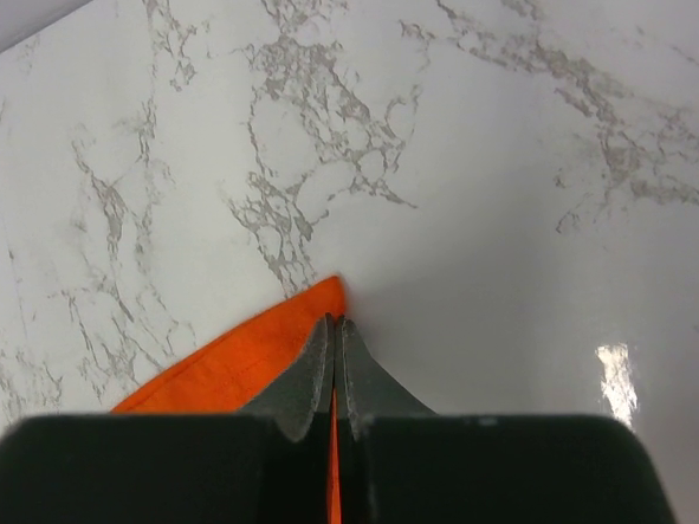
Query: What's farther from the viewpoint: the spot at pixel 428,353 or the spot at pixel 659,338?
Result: The spot at pixel 428,353
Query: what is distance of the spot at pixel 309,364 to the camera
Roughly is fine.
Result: 103 millimetres
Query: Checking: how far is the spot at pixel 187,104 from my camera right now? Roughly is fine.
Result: 172 millimetres
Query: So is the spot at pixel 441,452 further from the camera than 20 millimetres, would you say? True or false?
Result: True
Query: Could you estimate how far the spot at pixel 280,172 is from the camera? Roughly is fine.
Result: 159 millimetres
